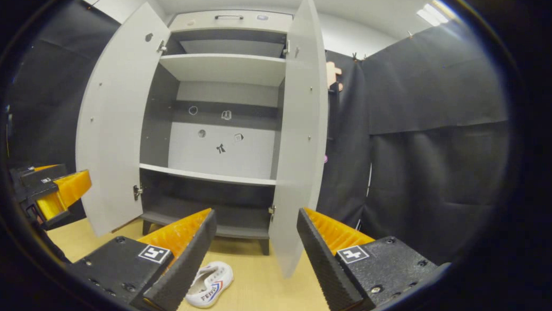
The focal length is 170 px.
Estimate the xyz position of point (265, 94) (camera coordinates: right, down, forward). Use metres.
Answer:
(-0.044, -0.320, 0.743)

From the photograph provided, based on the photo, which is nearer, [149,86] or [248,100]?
[149,86]

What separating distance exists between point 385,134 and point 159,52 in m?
1.333

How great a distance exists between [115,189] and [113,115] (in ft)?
0.768

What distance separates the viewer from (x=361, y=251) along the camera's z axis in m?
0.072

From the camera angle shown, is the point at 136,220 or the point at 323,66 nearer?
the point at 323,66

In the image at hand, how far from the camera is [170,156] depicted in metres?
0.691

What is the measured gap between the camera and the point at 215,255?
46.5 cm

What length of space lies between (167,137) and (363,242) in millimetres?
791

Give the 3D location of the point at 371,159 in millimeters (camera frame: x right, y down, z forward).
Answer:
(703, 40, 1109)

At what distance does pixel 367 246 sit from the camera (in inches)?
2.95

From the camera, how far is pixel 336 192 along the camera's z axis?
1.092 metres

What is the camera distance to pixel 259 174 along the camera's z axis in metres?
0.768

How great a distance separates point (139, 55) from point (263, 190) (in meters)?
0.775

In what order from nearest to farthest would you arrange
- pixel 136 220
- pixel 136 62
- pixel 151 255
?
pixel 151 255 → pixel 136 62 → pixel 136 220

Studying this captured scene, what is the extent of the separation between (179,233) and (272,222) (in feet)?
1.398

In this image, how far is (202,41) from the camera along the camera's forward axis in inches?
20.80

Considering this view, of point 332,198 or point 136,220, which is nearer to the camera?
point 136,220

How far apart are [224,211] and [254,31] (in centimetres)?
81.6

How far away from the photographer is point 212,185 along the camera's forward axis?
2.370 feet

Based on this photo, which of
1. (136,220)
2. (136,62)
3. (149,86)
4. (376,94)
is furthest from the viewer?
(376,94)

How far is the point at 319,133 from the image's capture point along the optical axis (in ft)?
0.795

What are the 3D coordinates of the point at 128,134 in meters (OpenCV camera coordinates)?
(-0.431, -0.065, 0.358)
